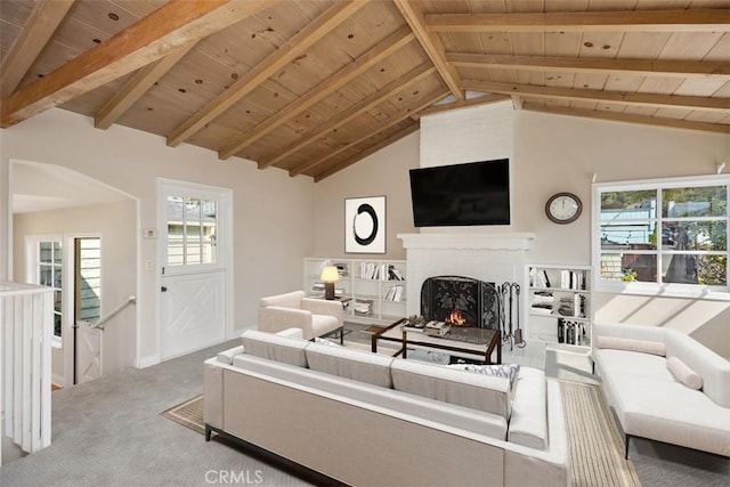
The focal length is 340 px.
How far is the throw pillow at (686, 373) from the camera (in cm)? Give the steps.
Edge pixels: (666, 360), (702, 388)
Actual size ≈ 32.0 cm
Size in pixels = √((702 - 666)² + (388 - 360)²) = 46 px
Distance = focal length × actual size / size in pixels = 340 × 32.0 / 46 = 236.5 cm
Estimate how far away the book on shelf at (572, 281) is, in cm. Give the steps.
Edge pixels: (560, 280), (586, 280)
Actual size ≈ 34.2 cm
Size in pixels = 586 - 560 = 26 px
Distance = focal length × actual size / size in pixels = 340 × 34.2 / 26 = 447.2 cm
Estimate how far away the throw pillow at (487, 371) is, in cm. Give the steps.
Edge pixels: (446, 366), (512, 388)
Actual size ≈ 38.4 cm
Size in pixels = √((512 - 446)² + (388 - 366)²) = 70 px
Distance = focal length × actual size / size in pixels = 340 × 38.4 / 70 = 186.5 cm
